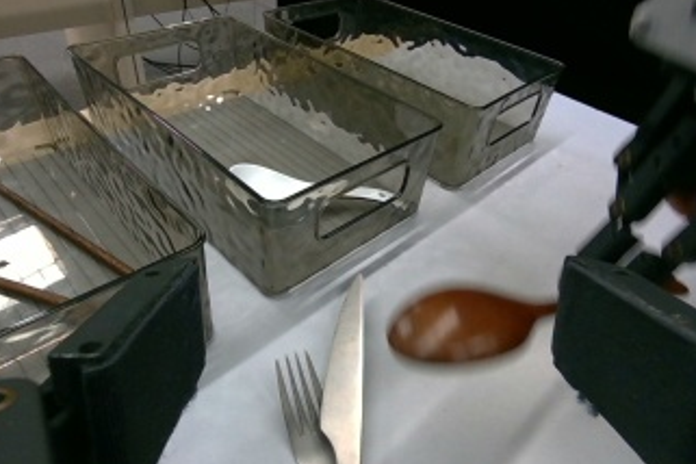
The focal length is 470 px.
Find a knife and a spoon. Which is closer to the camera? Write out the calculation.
Knife: pixel (345, 389), depth ≈ 23.8 cm
Spoon: pixel (465, 321), depth ≈ 19.1 cm
Comparison: 19.1 < 23.8
Closer to the camera: spoon
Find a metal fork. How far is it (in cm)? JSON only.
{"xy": [306, 421], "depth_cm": 23.1}
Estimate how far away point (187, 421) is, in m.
0.233
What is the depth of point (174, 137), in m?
0.289
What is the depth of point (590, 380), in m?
0.089
